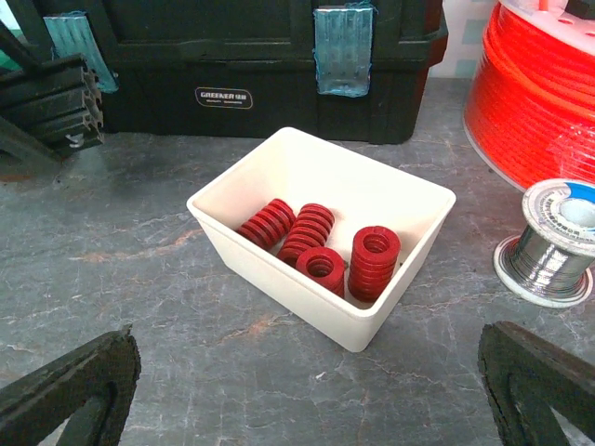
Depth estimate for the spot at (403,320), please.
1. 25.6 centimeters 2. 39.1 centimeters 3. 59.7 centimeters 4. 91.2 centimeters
1
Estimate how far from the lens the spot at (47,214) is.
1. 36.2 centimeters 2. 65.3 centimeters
1
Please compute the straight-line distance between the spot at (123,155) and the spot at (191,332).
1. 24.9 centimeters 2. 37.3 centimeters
1
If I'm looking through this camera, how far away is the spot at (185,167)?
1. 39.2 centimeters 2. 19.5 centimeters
1
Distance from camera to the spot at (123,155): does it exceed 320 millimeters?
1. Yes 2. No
1
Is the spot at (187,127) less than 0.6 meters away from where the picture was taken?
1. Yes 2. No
1
